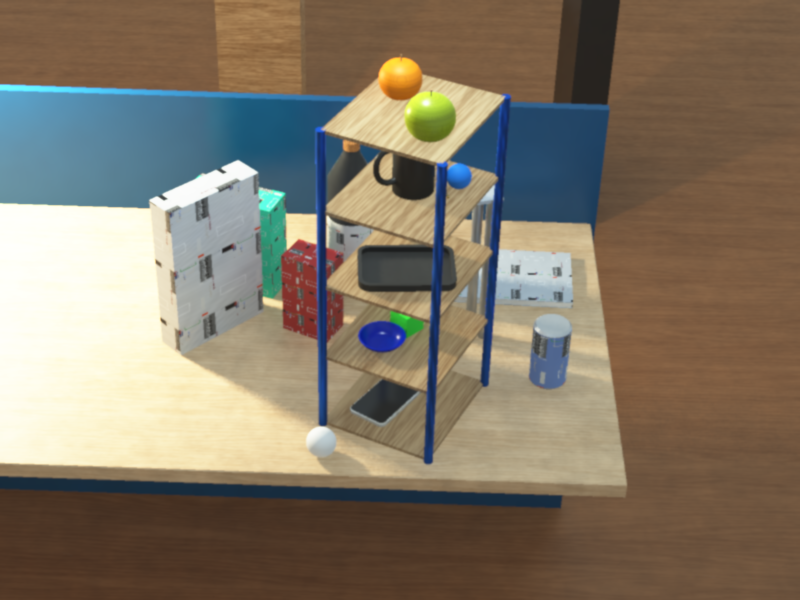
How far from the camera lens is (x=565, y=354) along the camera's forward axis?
8.495 feet

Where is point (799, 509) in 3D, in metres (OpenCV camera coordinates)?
(0.943, 0.494, 3.546)

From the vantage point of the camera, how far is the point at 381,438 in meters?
2.51

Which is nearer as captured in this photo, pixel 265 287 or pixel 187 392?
pixel 187 392

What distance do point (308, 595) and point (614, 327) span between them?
125.9 cm

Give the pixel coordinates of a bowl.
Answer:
[382, 336]

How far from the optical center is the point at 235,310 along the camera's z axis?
2.73m

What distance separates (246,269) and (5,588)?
3.541 ft

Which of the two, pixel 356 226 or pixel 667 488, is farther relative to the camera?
pixel 667 488

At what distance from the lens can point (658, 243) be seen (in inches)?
174.27

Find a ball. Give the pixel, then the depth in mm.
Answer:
(321, 442), 2443 mm

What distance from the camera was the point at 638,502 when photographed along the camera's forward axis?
139.85 inches

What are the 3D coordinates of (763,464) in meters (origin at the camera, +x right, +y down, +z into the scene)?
(0.888, 0.402, 3.669)

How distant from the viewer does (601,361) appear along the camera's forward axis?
2.69m

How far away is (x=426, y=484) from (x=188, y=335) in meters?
0.53

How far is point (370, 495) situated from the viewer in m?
3.52

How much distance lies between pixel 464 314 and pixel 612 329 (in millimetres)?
1607

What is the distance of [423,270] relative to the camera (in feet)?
7.89

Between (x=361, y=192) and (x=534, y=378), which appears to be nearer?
(x=361, y=192)
